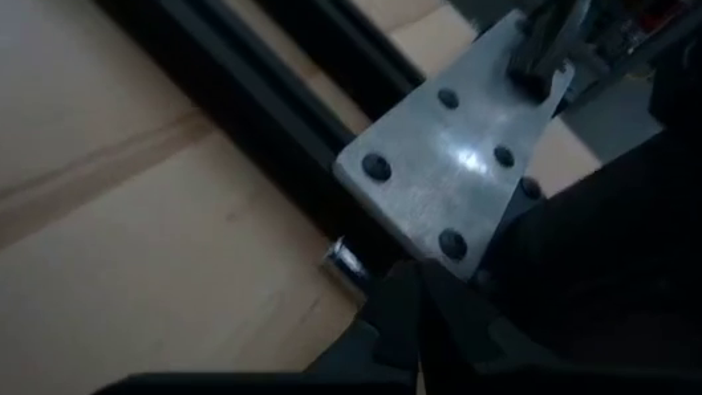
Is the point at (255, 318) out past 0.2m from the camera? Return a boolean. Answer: false
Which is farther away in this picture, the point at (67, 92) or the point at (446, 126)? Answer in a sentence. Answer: Seen from the camera, of the point at (67, 92) and the point at (446, 126) the further one is the point at (446, 126).
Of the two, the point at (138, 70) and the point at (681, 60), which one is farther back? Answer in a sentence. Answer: Comparing how far the point at (138, 70) and the point at (681, 60) are from the camera, the farther is the point at (138, 70).
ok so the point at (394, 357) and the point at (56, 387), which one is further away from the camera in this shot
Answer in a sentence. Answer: Seen from the camera, of the point at (394, 357) and the point at (56, 387) the further one is the point at (56, 387).
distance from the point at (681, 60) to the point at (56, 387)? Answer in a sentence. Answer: The 3D distance between the point at (681, 60) and the point at (56, 387) comes to 0.132m.
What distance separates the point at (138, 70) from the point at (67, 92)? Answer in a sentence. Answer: Taking depth into account, the point at (138, 70) and the point at (67, 92) are 0.019m apart.
